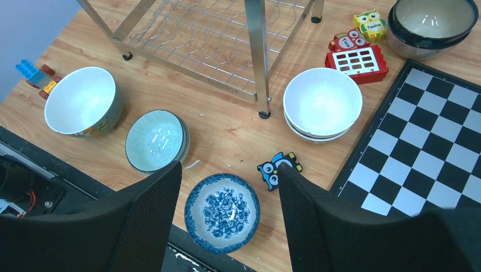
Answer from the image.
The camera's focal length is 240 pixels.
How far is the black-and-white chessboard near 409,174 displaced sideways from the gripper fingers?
10.9 inches right
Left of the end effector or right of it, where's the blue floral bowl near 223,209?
left
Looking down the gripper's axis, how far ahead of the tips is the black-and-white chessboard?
4.7 inches
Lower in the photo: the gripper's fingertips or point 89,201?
point 89,201
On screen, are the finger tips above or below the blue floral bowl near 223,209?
above
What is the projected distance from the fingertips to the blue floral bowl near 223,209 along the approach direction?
3.6 inches
